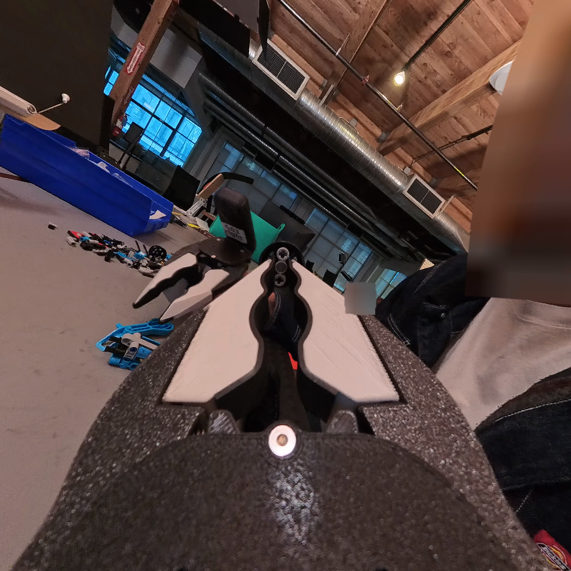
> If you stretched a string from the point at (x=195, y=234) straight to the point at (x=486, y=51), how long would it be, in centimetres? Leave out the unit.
320.5
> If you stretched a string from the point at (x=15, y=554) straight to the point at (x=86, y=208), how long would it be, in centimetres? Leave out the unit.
59.9
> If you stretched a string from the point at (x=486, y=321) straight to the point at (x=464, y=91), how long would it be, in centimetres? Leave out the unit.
332.1
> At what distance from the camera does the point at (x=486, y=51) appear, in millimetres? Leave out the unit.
2242
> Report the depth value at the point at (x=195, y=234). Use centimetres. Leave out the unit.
118.1
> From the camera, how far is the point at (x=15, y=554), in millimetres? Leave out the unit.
102
